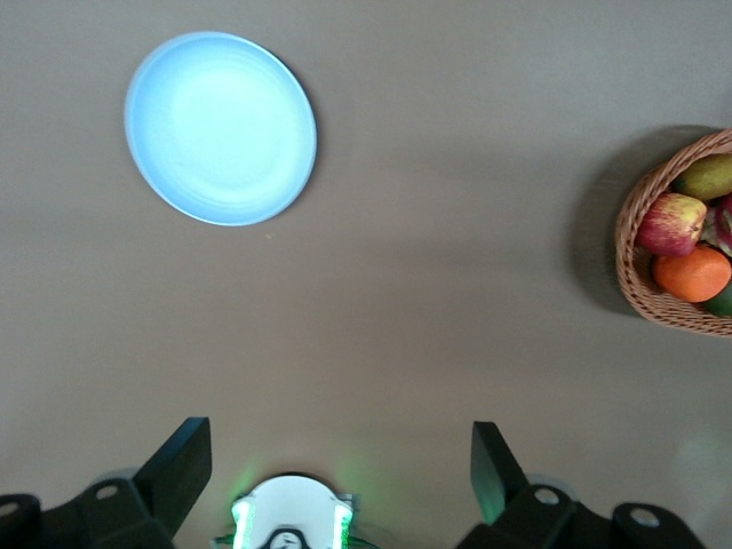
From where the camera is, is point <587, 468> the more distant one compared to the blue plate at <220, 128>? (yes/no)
Yes.
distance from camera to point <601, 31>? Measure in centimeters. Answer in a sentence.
From where the picture was taken, point <601, 31> is about 47.8 centimeters away.
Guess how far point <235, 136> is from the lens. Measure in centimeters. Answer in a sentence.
From the viewpoint of this photo, point <235, 136> is 49.5 centimeters away.
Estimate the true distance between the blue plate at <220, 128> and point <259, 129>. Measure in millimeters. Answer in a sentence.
The distance of the blue plate at <220, 128> from point <259, 129> is about 43 millimeters.
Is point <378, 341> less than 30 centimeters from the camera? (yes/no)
No.
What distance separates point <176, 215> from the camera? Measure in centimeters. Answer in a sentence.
Relative to the camera, point <176, 215> sits at a depth of 53.2 centimeters.
